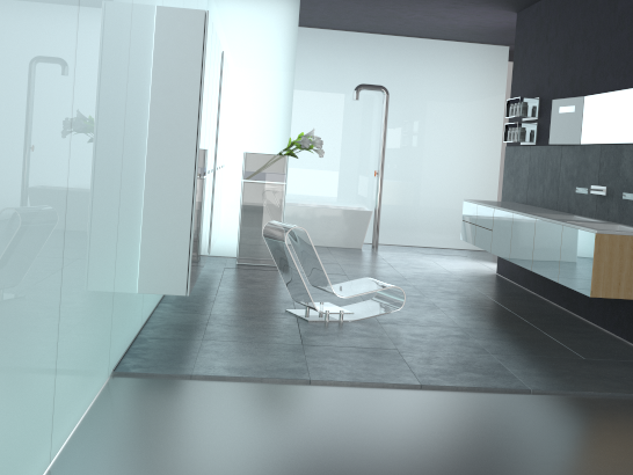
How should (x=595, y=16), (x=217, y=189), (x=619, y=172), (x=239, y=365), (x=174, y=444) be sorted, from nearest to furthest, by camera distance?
(x=174, y=444), (x=239, y=365), (x=619, y=172), (x=595, y=16), (x=217, y=189)

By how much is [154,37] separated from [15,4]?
14.4ft

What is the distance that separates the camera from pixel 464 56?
1838 cm

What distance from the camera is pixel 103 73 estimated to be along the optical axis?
5.66 metres

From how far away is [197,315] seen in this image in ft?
31.0

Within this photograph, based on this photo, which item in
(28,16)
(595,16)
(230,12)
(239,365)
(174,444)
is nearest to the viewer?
(28,16)

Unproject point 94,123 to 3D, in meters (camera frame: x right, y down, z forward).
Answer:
(-1.15, -0.60, 5.48)

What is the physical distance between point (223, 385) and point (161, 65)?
8.57 ft

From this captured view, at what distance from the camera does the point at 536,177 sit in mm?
12905

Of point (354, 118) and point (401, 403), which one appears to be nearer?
point (401, 403)

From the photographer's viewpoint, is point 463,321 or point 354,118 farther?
point 354,118

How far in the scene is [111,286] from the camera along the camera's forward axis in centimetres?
664

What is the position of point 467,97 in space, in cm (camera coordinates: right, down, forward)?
(274, -254, 1844)

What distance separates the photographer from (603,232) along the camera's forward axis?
8.30m

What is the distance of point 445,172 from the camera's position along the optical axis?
18.5 metres

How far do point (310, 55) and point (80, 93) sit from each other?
1351cm

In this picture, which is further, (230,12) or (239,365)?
(230,12)

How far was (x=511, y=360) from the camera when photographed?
8.18 m

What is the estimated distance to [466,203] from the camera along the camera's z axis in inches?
536

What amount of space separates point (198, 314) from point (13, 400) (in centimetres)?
543

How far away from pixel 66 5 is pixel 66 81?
34 centimetres

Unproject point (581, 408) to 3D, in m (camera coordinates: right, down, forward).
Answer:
(1.76, 1.14, 6.75)

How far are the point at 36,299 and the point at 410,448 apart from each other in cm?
224
